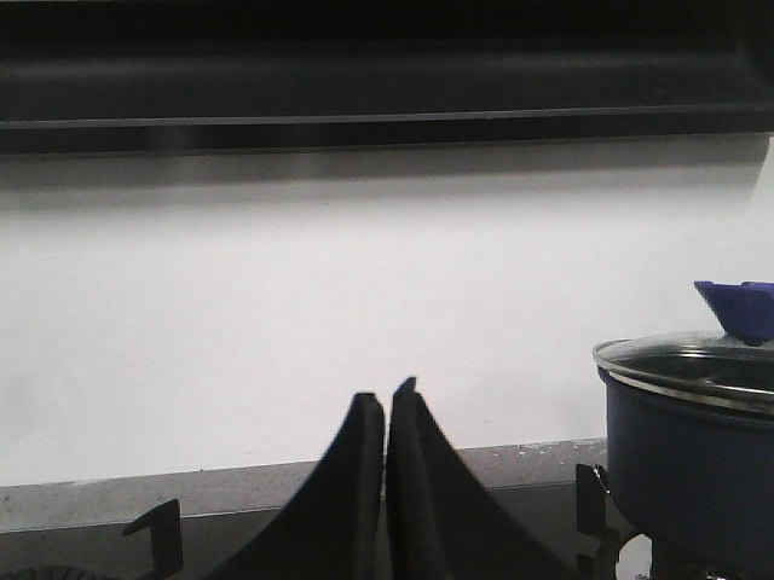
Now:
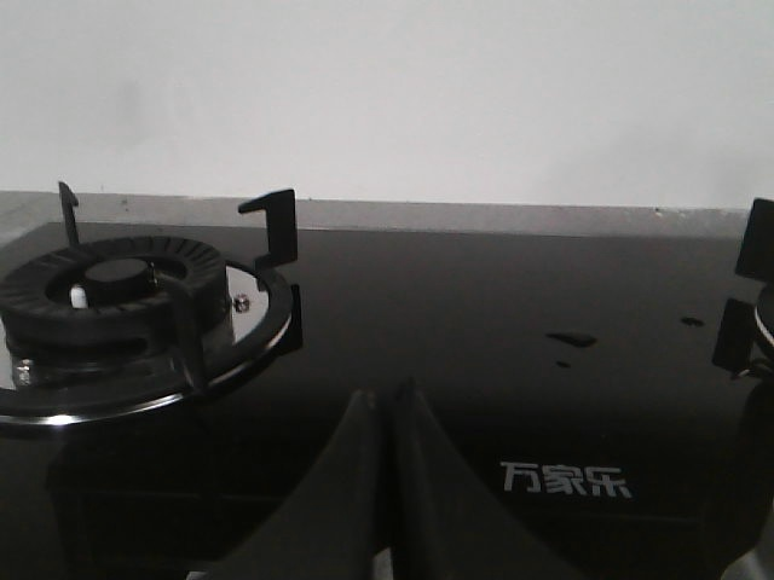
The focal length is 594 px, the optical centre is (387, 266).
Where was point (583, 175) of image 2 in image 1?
[453, 422]
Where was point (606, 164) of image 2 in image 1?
[471, 411]
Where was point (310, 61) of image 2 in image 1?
[199, 345]
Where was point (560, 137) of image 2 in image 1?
[428, 391]
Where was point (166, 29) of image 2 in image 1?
[60, 330]
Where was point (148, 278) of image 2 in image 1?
out of view
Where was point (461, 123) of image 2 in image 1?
[340, 387]
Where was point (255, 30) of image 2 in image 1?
[147, 324]
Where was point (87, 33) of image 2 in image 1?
out of view
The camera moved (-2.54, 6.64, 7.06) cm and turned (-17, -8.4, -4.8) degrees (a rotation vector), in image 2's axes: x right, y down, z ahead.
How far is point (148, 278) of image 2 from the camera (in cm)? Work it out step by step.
In image 1: out of view, so can't triangulate
Depth ≈ 30.5 cm
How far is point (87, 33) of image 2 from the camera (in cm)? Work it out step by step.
In image 1: out of view, so can't triangulate
Depth ≈ 50.9 cm
